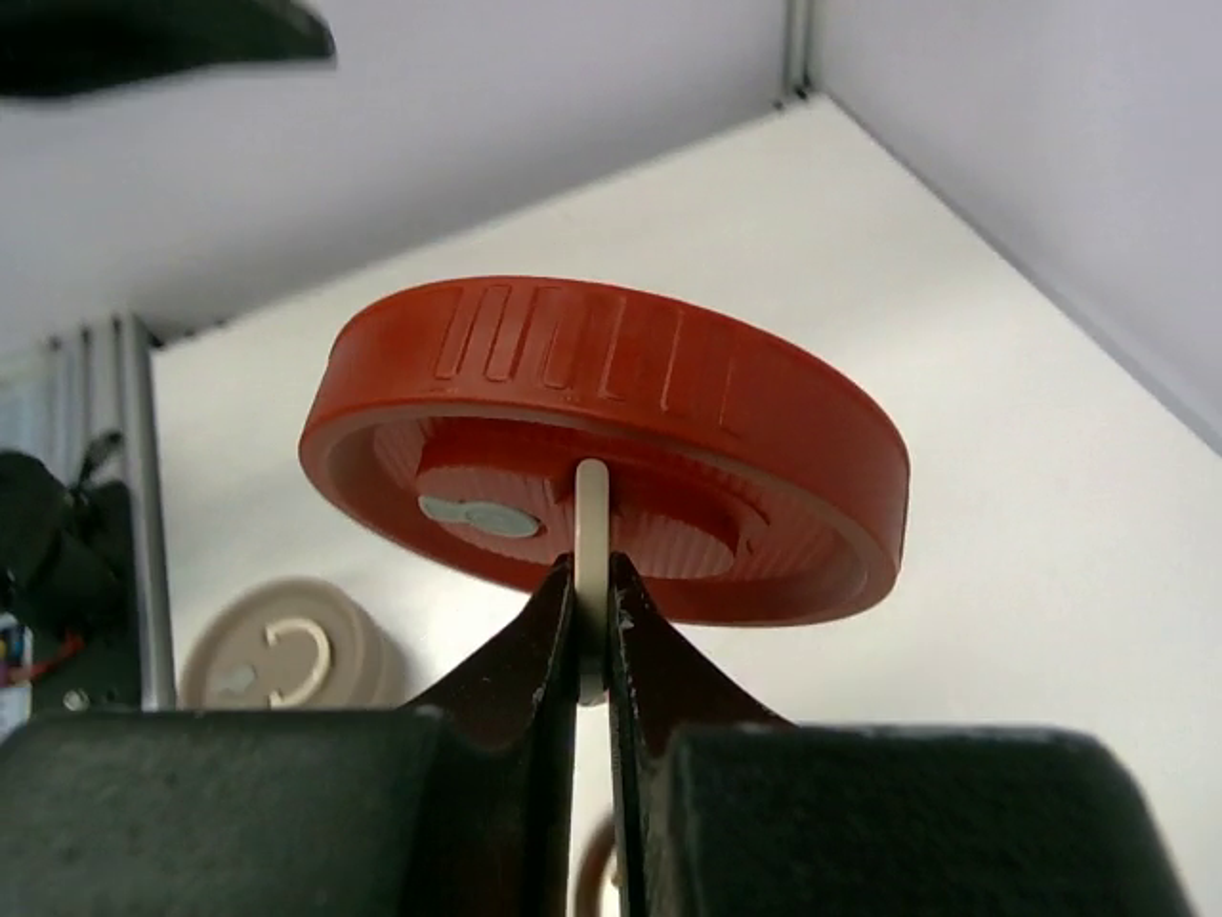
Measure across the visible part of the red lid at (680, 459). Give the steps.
True size ≈ 10.1 cm
Edge pixels: (319, 388), (905, 504)
Size in the image = √((905 - 319)² + (504 - 388)²) = 597 px
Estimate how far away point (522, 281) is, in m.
0.112
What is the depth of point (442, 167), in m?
0.735
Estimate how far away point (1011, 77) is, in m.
0.556
